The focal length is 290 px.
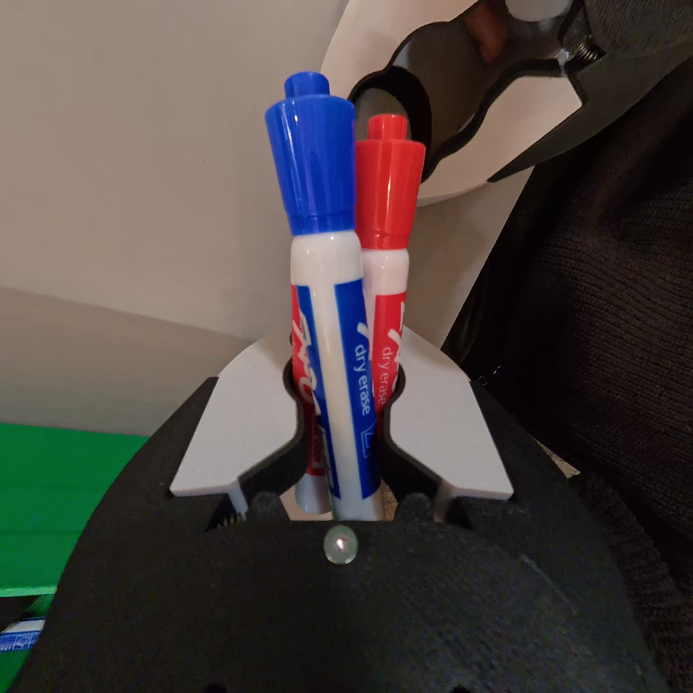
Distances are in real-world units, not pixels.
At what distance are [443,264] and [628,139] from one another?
0.177 metres

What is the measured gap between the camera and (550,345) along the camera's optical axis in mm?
251

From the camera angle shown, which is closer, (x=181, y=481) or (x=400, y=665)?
(x=400, y=665)

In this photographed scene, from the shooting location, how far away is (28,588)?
0.327 ft

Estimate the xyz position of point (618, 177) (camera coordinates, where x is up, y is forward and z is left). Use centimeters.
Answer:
(13.0, 22.3, -20.8)

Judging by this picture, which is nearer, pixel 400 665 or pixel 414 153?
pixel 400 665

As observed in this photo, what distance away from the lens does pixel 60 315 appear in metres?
0.159

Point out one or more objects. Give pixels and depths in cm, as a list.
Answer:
- green box [56,506]: 13.1 cm
- dark knit sleeve [581,337]: 22.7 cm

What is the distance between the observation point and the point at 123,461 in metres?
0.168

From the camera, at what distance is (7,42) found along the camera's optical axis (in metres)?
0.120

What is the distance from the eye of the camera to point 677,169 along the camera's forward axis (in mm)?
206

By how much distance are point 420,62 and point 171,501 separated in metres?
0.225

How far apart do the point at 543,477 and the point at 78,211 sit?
218 millimetres

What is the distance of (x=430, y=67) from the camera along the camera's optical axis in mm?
161

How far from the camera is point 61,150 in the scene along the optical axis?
13.6 cm

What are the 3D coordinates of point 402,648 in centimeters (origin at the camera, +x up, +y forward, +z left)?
(-4.1, 4.0, -0.8)

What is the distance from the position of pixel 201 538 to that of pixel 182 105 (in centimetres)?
18.3

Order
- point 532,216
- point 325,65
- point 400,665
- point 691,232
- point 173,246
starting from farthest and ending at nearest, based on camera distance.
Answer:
point 532,216
point 691,232
point 173,246
point 325,65
point 400,665
